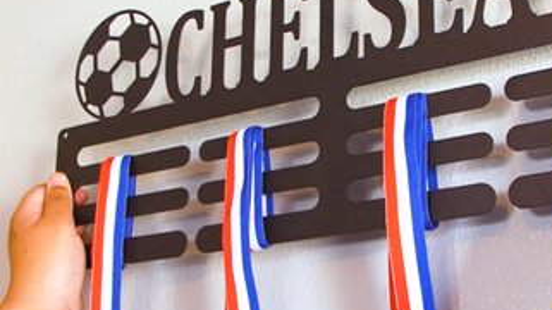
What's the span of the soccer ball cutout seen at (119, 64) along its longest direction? 7.4 centimetres
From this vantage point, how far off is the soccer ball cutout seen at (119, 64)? 80.9 centimetres
